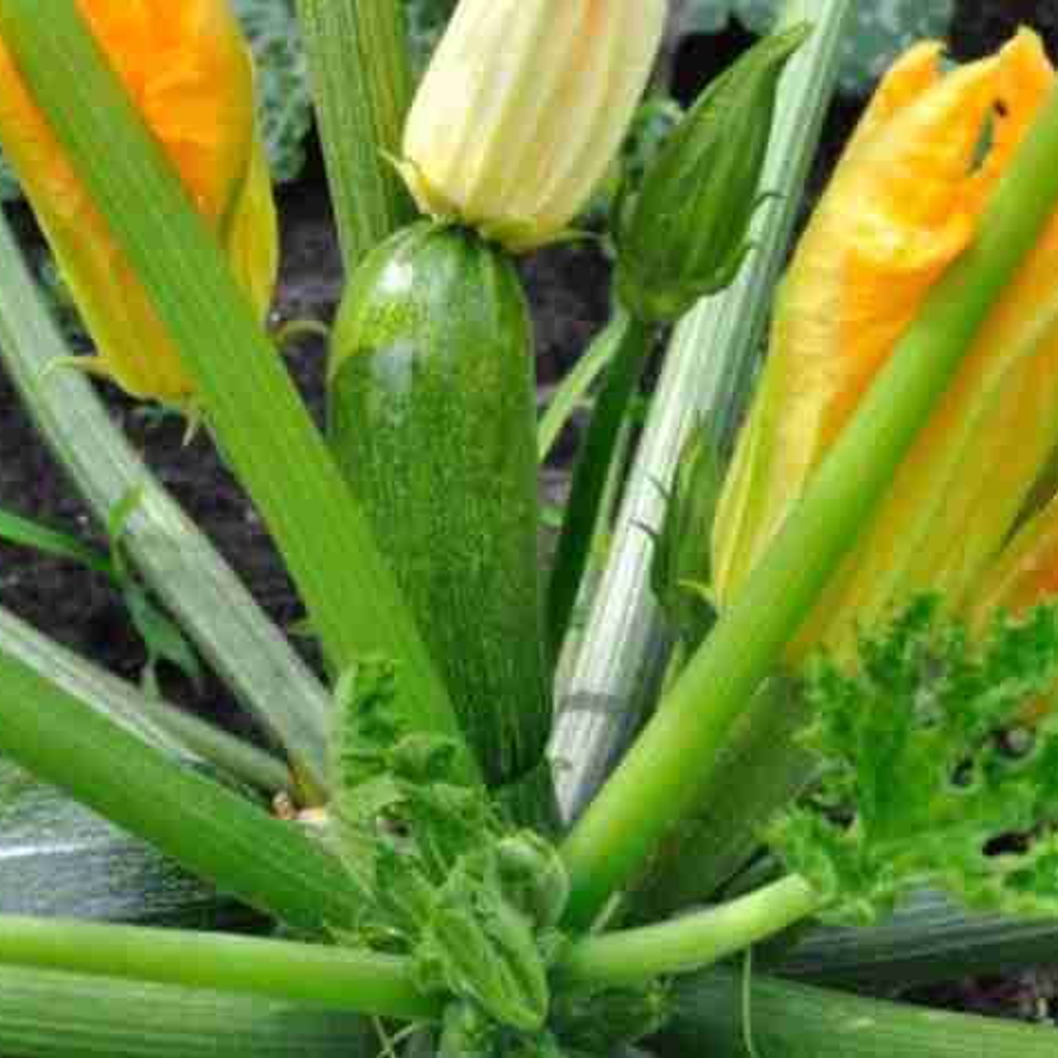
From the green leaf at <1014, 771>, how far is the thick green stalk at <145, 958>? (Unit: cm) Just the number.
16.5
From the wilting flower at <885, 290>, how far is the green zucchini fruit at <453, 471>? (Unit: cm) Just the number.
12.9
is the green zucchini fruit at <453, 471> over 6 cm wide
No
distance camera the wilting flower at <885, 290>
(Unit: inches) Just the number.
25.8
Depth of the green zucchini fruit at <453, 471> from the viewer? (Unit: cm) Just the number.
74.3
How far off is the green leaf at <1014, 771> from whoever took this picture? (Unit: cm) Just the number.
59.9
